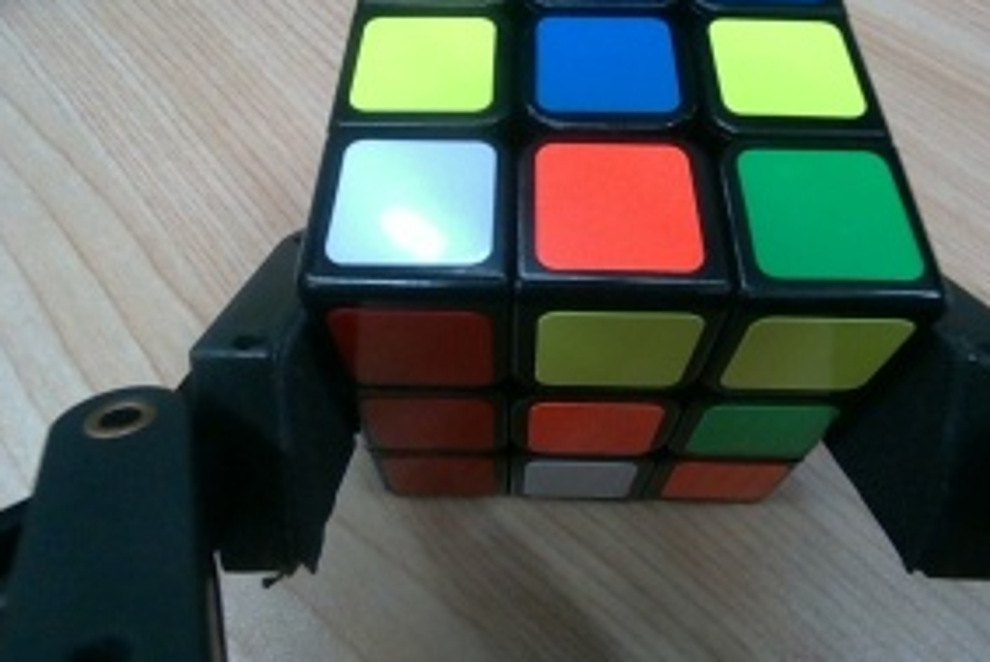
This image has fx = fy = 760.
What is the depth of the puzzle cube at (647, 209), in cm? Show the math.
Actual size ≈ 5.2 cm
Edges: (317, 203), (915, 214)
Apparent size = √((915 − 317)² + (214 − 203)²) = 598 px
Distance = focal length × actual size ÷ apparent size = 760 × 5.2 ÷ 598 = 6.6 cm
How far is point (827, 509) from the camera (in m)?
0.107
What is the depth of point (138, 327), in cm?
12.5
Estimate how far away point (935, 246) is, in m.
0.133
